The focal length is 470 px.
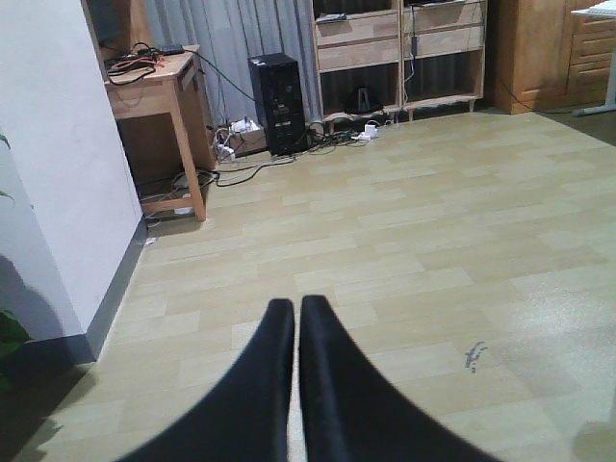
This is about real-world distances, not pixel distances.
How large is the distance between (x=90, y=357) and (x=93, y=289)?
22.1cm

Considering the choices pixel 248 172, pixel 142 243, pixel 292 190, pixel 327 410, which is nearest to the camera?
pixel 327 410

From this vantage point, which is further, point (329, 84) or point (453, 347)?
point (329, 84)

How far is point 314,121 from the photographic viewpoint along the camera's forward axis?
11.759ft

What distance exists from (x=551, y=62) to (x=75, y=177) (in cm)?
306.9

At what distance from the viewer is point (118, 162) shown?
2.059m

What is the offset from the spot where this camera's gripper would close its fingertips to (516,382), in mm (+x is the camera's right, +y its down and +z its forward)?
(566, 414, 1126)

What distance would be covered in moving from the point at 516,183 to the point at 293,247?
116.3cm

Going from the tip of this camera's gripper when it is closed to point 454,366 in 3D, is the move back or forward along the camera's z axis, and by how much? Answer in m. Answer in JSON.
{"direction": "forward", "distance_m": 1.200}

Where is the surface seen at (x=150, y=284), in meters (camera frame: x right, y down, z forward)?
(-0.582, 0.293, 1.906)

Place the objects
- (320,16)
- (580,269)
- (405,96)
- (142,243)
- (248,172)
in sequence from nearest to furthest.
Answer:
(580,269) < (142,243) < (248,172) < (320,16) < (405,96)

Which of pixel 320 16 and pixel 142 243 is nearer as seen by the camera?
pixel 142 243

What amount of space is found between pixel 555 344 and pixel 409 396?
0.457 metres

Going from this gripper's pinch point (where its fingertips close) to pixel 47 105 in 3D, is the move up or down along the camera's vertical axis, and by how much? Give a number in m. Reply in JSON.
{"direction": "up", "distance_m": 0.352}

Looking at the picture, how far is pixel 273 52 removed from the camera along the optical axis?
3570 mm

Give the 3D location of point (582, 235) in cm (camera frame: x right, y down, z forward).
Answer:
(108.7, 9.3, 183.5)

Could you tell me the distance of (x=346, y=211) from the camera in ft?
7.495

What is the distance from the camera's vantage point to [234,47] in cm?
352.6

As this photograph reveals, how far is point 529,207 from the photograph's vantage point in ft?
6.883

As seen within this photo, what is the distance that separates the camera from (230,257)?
201.6 centimetres

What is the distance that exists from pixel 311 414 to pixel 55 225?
1.489 m

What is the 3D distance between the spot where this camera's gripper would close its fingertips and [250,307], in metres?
1.591

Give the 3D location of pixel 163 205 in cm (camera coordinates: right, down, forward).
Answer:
(-65.9, -2.6, 235.3)

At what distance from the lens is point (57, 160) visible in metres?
1.474

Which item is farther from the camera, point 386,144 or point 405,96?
point 405,96

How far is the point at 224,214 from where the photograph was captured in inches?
96.08

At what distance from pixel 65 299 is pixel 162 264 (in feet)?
2.121
